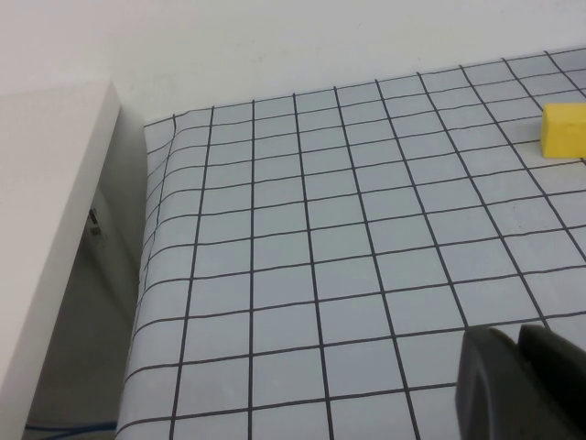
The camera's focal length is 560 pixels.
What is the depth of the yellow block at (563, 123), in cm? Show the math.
True size ≈ 5.2 cm
Edge pixels: (563, 104), (563, 157)
Apparent size = 157 - 104 = 53 px
Depth = focal length * true size / apparent size = 560 * 5.2 / 53 = 54.9 cm
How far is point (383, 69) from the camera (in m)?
0.743
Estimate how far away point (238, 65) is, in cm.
73.1
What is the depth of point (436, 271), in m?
0.459
